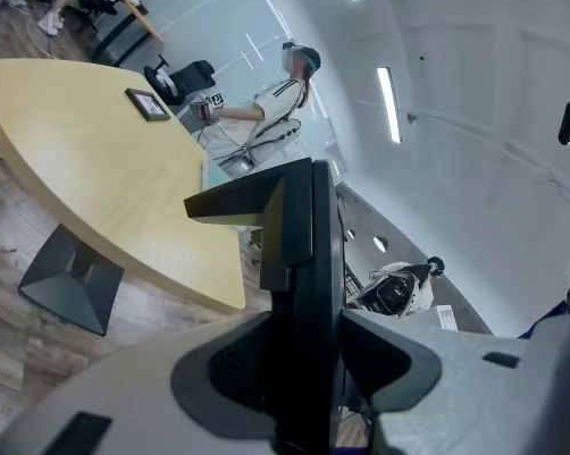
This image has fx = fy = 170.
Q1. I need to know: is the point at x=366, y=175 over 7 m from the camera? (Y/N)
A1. N

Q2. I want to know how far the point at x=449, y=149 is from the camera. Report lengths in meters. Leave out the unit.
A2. 2.06

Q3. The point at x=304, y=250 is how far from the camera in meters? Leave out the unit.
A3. 0.08

